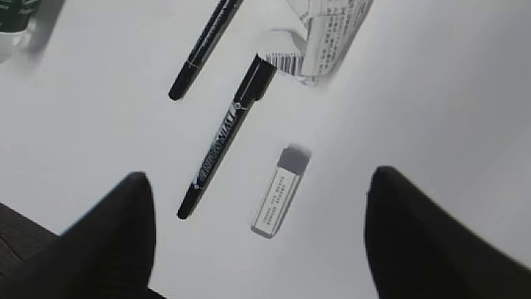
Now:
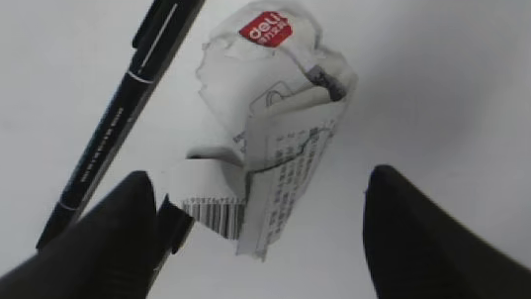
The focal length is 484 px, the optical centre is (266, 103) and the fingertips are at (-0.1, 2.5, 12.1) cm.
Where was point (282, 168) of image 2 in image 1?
[330, 18]
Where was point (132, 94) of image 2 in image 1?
out of view
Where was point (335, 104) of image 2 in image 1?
out of view
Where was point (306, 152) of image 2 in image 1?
[345, 13]
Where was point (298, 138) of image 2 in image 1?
[340, 2]
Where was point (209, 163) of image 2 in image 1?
[283, 33]
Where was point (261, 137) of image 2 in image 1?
out of view
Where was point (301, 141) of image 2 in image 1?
[342, 5]
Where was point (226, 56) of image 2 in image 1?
out of view
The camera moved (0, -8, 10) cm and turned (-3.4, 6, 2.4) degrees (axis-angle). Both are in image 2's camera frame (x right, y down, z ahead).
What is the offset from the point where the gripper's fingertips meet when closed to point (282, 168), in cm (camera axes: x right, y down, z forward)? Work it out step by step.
In image 1: (330, 18)
Lens distortion: small
With the camera's turn undone = (330, 18) rotated by (3.4, -6, -2.4) degrees = (275, -13)
Disparity in y = -13 - 168 = -181 px
Pixels from centre = -13 - 103 = -116 px
Depth = (focal length * move down - pixels from centre * move ahead) / disparity = (484 * (-8) - (-116) * 10) / (-181) = (-3872 - (-1160)) / (-181) = -2712 / (-181) = 15.0 cm
Right of the camera = (x - centre x) * depth / focal length = (282 - 266) * 15.0 / 484 = 0.5 cm
Down from the camera = (y - centre y) * depth / focal length = (168 - 103) * 15.0 / 484 = 2.0 cm
From the fingertips = (right, down, depth) - fingertips = (0.5, 2.0, 15.0) - (-0.1, 2.5, 12.1) = (0.6, -0.5, 2.9) cm
Between the fingers? no
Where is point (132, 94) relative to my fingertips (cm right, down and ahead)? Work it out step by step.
In image 1: out of view, so can't triangulate
Depth by eye ~ 17.7 cm
Right of the camera = (x - centre x) * depth / focal length = (132 - 266) * 17.7 / 484 = -4.9 cm
Down from the camera = (y - centre y) * depth / focal length = (94 - 103) * 17.7 / 484 = -0.3 cm
From the fingertips = (right, down, depth) - fingertips = (-4.9, -0.3, 17.7) - (-0.1, 2.5, 12.1) = (-4.8, -2.8, 5.6) cm
Between the fingers? no
